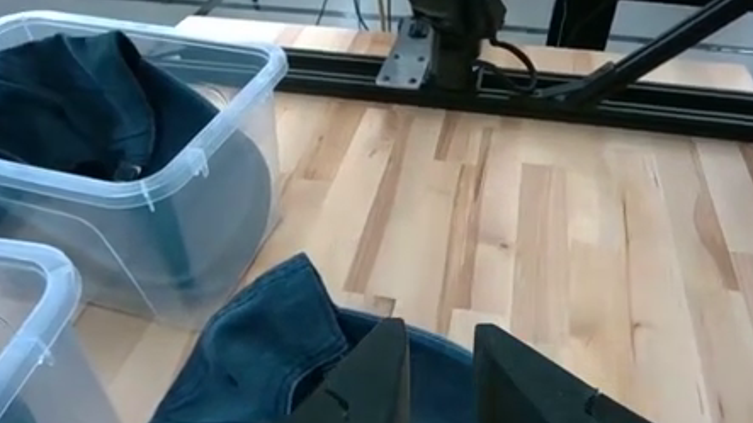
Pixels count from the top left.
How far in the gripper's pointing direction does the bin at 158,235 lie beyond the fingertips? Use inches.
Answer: Approx. 8.4 inches.
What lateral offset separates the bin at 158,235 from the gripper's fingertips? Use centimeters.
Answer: 15.2 centimeters left or so.
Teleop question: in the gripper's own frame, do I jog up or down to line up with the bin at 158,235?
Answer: Go down.
